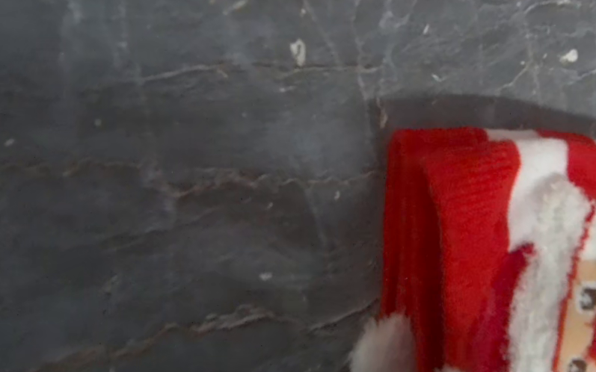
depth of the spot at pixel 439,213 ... 3.8 in
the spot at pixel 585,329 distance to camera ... 3.9 in
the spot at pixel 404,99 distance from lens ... 4.4 in
